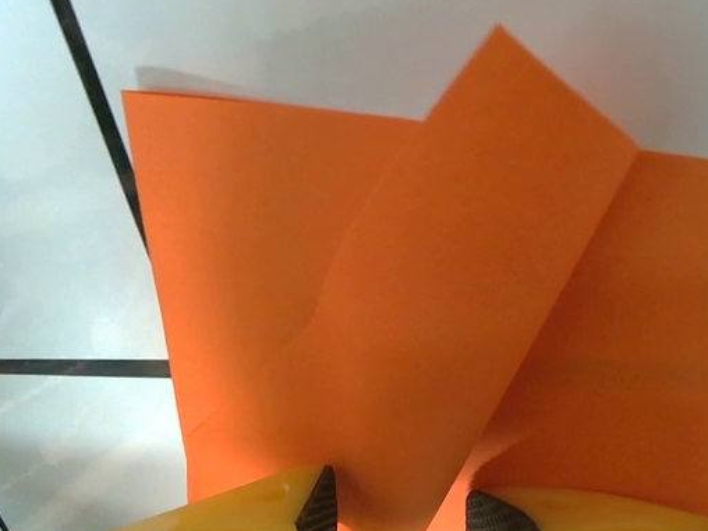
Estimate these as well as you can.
Measured sideways from the fingers, the position of the paper @ x=452, y=296 is 4 millimetres right.
In the camera picture, the vertical way to aim at the paper @ x=452, y=296 is up.
From the look of it, the paper @ x=452, y=296 is 72 millimetres from the camera.
